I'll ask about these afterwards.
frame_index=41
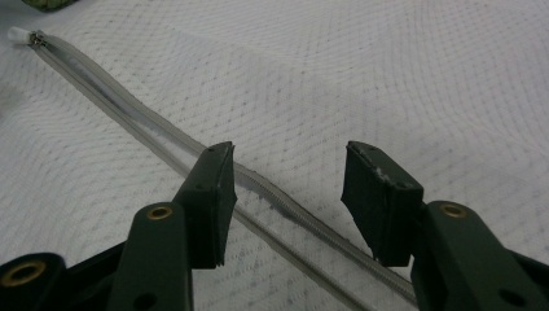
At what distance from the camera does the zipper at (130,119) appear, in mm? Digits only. 153
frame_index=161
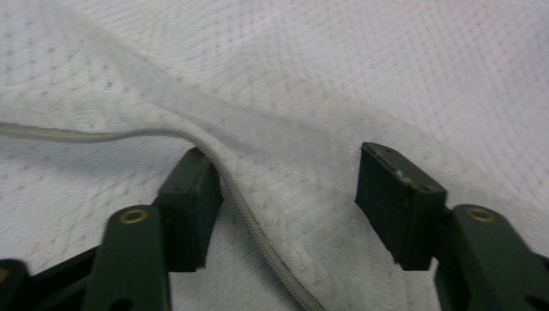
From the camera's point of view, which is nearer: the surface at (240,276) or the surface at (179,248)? surface at (179,248)
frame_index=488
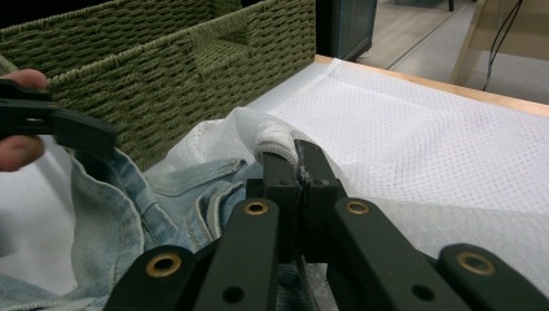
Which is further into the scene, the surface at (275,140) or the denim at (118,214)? denim at (118,214)
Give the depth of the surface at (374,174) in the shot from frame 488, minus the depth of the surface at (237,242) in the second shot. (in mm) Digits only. 172
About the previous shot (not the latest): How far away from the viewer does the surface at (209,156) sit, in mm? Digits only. 92
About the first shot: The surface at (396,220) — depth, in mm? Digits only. 74
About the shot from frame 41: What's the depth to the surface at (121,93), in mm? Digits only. 161
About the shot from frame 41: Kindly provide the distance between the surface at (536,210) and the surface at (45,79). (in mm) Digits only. 260
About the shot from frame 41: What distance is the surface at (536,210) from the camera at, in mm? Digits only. 113
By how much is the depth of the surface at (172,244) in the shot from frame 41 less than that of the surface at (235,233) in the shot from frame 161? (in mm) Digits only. 41
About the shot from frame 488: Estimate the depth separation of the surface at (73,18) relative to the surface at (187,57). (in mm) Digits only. 115
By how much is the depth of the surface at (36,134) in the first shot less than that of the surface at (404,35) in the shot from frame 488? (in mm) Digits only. 2040
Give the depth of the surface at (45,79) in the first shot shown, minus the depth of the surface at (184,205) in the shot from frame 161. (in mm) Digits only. 99
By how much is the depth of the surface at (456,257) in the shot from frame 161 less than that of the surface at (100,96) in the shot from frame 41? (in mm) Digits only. 96
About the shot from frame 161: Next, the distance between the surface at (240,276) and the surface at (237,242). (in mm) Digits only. 11
